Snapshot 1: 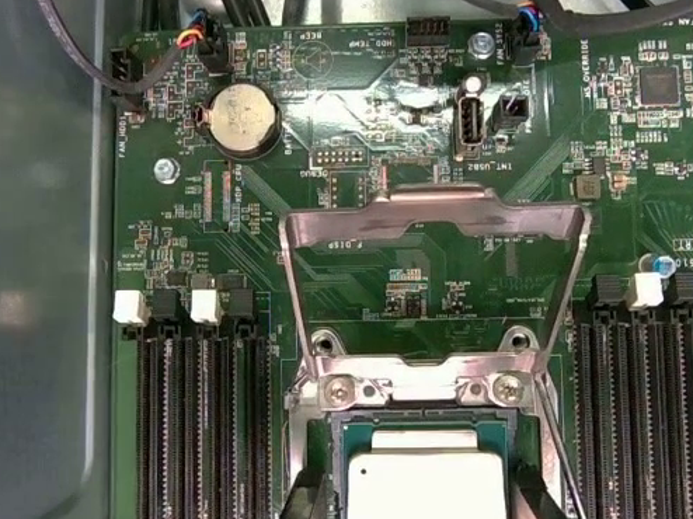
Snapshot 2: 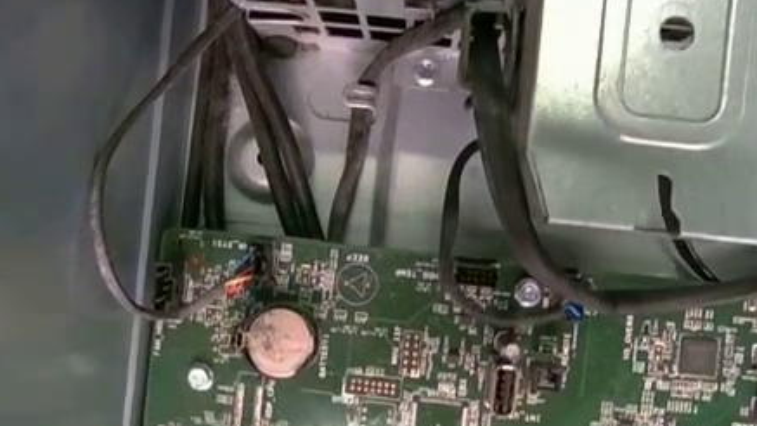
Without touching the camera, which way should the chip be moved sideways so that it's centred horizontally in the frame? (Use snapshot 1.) Left
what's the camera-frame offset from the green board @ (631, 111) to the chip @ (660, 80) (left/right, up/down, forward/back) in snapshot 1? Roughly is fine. 1 cm right; 1 cm up; 0 cm back
